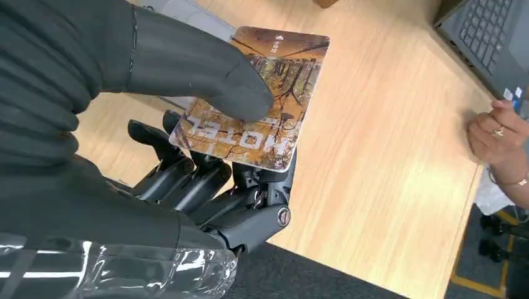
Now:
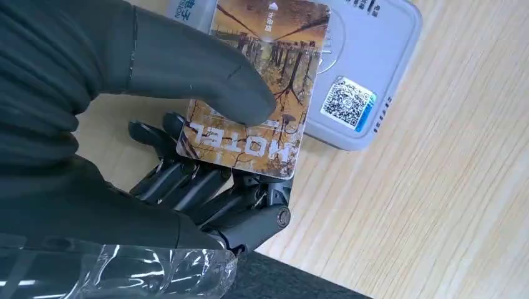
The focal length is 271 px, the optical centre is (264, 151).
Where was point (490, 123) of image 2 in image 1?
[320, 125]
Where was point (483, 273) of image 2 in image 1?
[326, 222]
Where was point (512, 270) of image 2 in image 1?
[343, 218]
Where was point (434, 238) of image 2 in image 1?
[295, 198]
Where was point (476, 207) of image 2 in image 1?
[318, 178]
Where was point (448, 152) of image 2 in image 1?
[298, 142]
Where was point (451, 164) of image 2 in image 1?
[301, 149]
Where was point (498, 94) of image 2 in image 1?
[323, 109]
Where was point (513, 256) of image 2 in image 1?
[342, 210]
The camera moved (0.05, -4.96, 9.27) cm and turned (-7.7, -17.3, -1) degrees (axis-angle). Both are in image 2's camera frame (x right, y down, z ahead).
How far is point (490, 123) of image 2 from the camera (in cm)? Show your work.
Match in image 1: (320, 125)
Lens distortion: small
With the camera's turn undone = (320, 125) rotated by (7.7, 17.3, 1) degrees = (418, 84)
Parallax in x = 418 - 490 = -72 px
Pixels from centre = 418 - 264 = 154 px
Depth = (focal length · move right - pixels from centre · move ahead) / parallax = (271 · 0.05 - 154 · 9.27) / (-72) = (13.55 - 1427.58) / (-72) = -1414.03 / (-72) = 19.6 cm
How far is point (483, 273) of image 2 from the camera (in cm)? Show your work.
Match in image 1: (326, 222)
Lens distortion: small
With the camera's turn undone = (326, 222) rotated by (7.7, 17.3, 1) degrees = (417, 192)
Parallax in y = 192 - 273 = -81 px
Pixels from centre = 192 - 151 = 41 px
Depth = (focal length · move down - pixels from centre · move ahead) / parallax = (271 · (-4.96) - 41 · 9.27) / (-81) = (-1344.16 - 380.07) / (-81) = -1724.23 / (-81) = 21.3 cm
